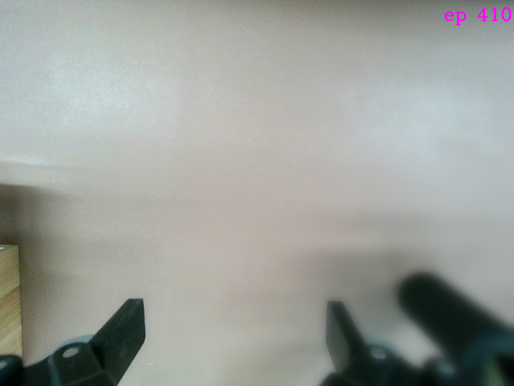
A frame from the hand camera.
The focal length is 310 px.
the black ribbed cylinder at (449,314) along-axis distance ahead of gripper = 10.9 in
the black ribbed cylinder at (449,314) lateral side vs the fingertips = right
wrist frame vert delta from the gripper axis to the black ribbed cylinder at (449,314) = 6.0 in down
